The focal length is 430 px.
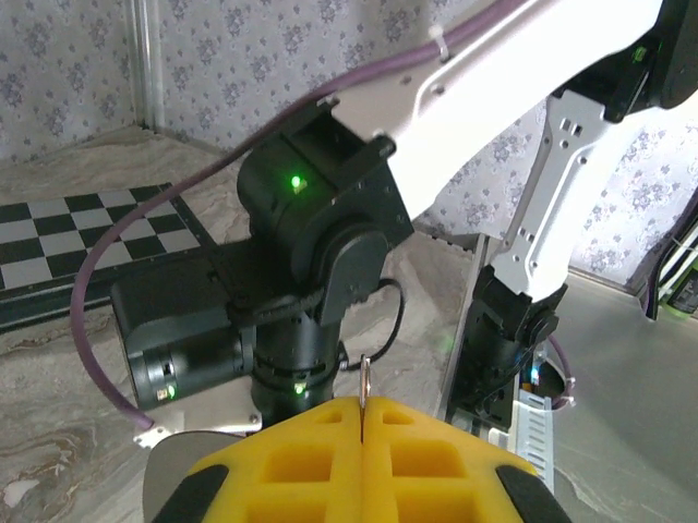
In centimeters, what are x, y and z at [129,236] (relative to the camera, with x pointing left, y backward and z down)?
(27.6, -52.2, -3.1)

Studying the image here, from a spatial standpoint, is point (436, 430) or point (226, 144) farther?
point (226, 144)

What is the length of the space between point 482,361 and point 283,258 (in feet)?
1.235

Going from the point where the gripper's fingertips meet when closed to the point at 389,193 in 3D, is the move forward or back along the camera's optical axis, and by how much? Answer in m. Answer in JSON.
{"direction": "forward", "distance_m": 0.109}

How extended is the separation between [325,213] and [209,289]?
0.222 feet

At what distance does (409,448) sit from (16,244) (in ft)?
1.835

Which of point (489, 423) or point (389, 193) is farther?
point (489, 423)

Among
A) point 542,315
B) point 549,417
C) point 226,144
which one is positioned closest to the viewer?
point 542,315

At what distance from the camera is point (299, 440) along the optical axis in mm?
71

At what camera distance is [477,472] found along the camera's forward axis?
62mm

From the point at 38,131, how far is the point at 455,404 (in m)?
0.782

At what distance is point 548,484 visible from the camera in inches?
16.70

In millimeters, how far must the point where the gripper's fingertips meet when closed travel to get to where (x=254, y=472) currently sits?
34

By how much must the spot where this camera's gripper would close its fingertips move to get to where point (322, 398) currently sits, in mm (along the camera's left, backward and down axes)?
(22, -177, 51)

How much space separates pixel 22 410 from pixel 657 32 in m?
0.554

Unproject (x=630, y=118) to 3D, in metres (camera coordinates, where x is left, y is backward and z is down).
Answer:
(-0.196, -0.299, -0.102)

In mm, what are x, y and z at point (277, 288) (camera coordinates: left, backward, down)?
(37, -205, 12)

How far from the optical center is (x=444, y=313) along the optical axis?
23.58 inches

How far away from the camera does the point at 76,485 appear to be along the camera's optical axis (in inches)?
13.29

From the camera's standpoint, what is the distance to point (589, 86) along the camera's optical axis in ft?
0.991

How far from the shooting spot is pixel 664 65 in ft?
0.833

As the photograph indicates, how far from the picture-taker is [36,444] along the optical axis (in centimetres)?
35.5

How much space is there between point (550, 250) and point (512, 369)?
0.589ft

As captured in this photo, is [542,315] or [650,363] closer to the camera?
[542,315]

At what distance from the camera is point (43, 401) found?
1.258ft

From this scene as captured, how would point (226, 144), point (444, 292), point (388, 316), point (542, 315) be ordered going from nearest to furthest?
point (542, 315)
point (388, 316)
point (444, 292)
point (226, 144)

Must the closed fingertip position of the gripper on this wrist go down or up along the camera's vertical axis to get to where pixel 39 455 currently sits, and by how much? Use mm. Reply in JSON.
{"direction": "down", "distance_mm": 125}
